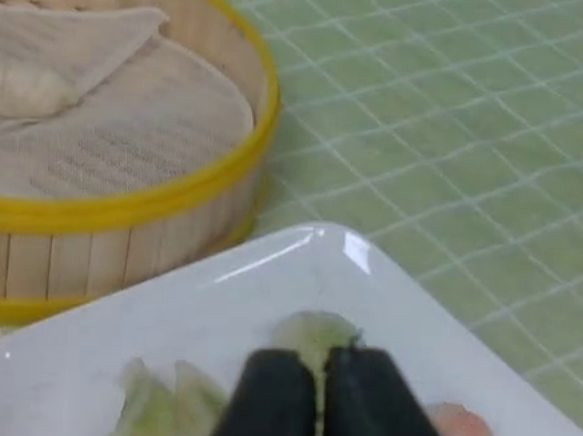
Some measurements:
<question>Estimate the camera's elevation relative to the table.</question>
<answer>0.41m</answer>
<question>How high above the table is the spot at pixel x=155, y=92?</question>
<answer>0.03m</answer>
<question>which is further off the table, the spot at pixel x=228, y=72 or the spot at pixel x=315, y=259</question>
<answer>the spot at pixel x=228, y=72</answer>
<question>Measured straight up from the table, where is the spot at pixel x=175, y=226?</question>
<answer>0.05m</answer>
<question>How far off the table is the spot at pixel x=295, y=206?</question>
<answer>0.00m</answer>
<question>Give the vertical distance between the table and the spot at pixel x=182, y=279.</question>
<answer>0.02m</answer>
